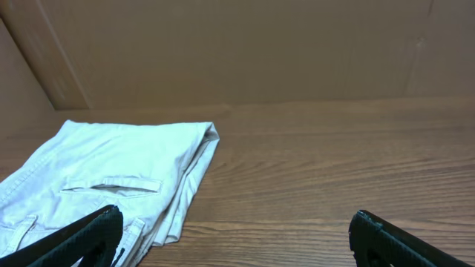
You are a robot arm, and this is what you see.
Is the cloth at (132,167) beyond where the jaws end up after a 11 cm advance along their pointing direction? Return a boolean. True
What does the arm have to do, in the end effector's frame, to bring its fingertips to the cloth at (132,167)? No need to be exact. Left 15 cm, then down 12 cm, then forward 21 cm
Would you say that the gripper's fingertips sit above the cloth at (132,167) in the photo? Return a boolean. False
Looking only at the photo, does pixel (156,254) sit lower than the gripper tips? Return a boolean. True
